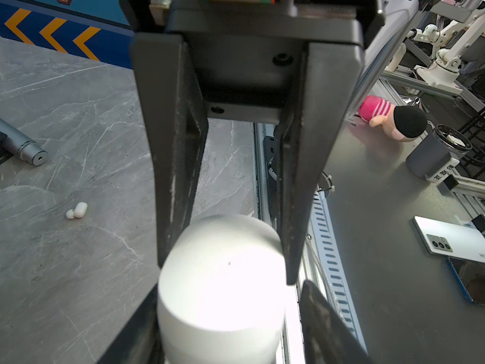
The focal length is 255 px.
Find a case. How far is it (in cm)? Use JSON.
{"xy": [222, 294], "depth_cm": 7.2}
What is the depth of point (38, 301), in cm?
29.1
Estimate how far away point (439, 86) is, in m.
1.055
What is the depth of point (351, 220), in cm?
49.4
